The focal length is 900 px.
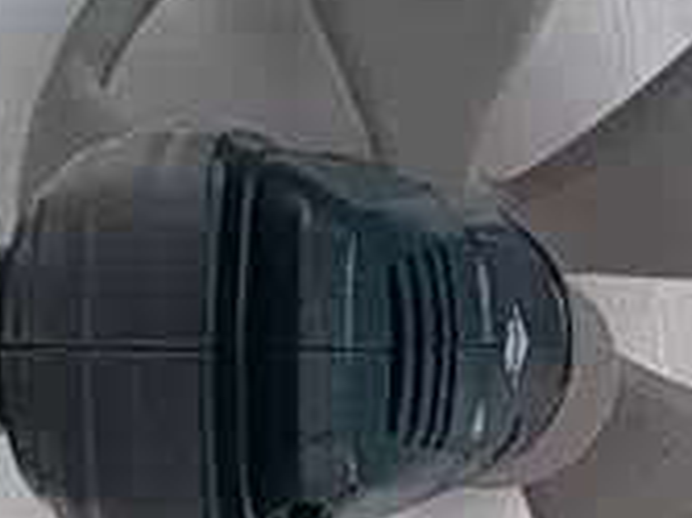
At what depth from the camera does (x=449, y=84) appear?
0.947ft

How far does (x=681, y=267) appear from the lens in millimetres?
306

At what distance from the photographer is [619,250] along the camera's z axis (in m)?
0.31

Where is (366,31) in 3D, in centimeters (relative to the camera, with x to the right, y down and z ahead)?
(0.6, -6.9, 28.2)

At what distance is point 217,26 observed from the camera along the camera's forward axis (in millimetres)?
333

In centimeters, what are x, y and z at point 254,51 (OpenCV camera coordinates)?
(-3.4, -7.6, 33.8)

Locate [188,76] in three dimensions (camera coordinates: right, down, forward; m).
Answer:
(-0.058, -0.066, 0.334)

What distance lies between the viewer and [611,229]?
30.4cm

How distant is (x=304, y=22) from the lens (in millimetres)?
340

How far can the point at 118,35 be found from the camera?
0.30m

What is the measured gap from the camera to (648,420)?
0.32 metres

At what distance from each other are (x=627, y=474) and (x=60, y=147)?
0.754 ft

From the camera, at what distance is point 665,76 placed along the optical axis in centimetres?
28.9
